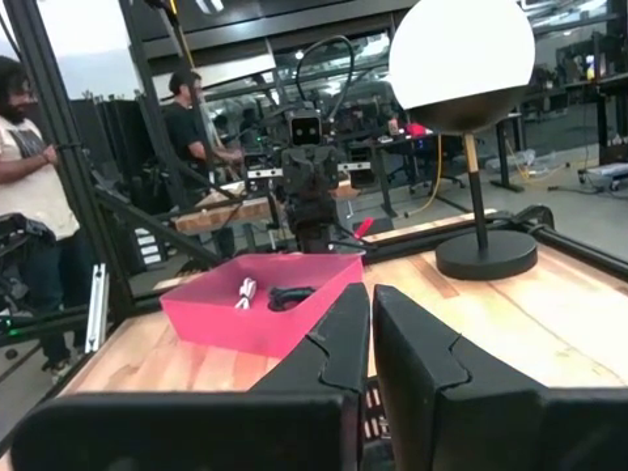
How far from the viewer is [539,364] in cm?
40.1

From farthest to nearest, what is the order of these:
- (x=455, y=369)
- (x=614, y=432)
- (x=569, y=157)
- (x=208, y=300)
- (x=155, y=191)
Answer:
(x=569, y=157) > (x=155, y=191) > (x=208, y=300) > (x=455, y=369) > (x=614, y=432)

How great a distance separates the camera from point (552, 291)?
529mm

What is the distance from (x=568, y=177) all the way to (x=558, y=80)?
1079 millimetres

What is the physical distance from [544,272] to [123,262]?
27.36 inches

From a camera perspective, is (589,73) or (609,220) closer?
(609,220)

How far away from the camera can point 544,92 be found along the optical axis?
4.491 metres

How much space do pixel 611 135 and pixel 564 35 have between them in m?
1.219

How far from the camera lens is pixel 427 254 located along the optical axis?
2.487 feet

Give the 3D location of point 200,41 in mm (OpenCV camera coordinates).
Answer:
(-1144, -1976, 4365)

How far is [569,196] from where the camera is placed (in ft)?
13.410

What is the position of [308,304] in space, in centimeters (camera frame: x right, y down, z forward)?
(-0.6, 8.2, 51.2)

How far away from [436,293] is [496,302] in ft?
0.298

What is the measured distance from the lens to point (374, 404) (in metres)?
0.367

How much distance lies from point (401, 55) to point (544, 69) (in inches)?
190.75

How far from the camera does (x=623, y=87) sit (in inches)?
151.46

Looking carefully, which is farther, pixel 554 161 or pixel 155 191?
pixel 554 161

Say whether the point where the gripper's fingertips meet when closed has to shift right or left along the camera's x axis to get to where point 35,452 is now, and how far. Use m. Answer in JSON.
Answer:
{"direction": "left", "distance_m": 0.041}

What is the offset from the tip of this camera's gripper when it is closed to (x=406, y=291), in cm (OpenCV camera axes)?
(12.2, 6.5, 52.3)

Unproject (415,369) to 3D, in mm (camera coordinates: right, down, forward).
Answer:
(18, 23, 73)

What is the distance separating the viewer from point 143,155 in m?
2.762

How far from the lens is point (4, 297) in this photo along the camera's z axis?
31.77 inches

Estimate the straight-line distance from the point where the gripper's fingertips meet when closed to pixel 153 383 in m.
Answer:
0.502

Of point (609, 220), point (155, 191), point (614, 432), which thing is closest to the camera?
point (614, 432)

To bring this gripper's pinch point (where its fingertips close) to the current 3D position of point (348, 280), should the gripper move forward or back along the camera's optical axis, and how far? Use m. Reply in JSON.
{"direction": "forward", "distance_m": 0.471}

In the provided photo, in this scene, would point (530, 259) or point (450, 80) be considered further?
point (530, 259)

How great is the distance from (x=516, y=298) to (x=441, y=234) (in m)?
0.281
